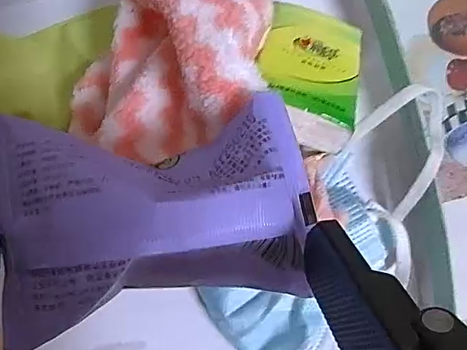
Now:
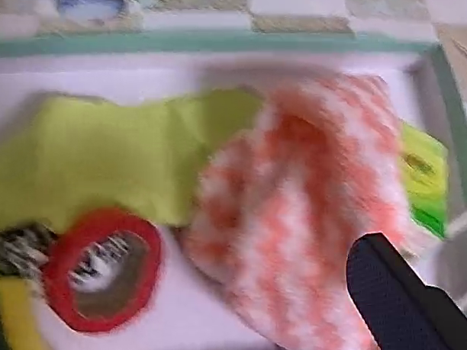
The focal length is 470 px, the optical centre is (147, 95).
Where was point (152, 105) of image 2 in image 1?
[45, 31]
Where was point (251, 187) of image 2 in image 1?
[112, 88]
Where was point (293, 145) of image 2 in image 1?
[153, 40]
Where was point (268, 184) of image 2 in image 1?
[127, 83]
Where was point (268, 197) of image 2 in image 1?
[126, 95]
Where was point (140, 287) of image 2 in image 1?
hidden
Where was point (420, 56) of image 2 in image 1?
out of view
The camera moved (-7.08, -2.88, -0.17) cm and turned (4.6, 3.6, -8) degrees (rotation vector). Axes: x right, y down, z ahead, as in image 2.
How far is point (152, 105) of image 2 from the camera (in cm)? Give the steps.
Same point in image 1: (45, 31)
Lens distortion: small
With the camera's turn undone = (45, 31) rotated by (-4.6, -3.6, 8) degrees = (22, 53)
Parallax in x = 22 − 152 = -130 px
Pixels from centre = 22 − 147 = -125 px
Depth = (focal length × move right − pixels from centre × move ahead) ÷ parallax = (470 × (-7.08) − (-125) × (-0.17)) ÷ (-130) = (-3327.6 − 21.25) ÷ (-130) = -3348.85 ÷ (-130) = 25.8 cm
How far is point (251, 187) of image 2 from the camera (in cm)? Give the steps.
Same point in image 1: (112, 88)
Lens distortion: small
With the camera's turn undone = (112, 88) rotated by (-4.6, -3.6, 8) degrees = (81, 119)
Parallax in x = 81 − 251 = -170 px
Pixels from centre = 81 − 147 = -66 px
Depth = (focal length × move right − pixels from centre × move ahead) ÷ parallax = (470 × (-7.08) − (-66) × (-0.17)) ÷ (-170) = (-3327.6 − 11.22) ÷ (-170) = -3338.82 ÷ (-170) = 19.6 cm
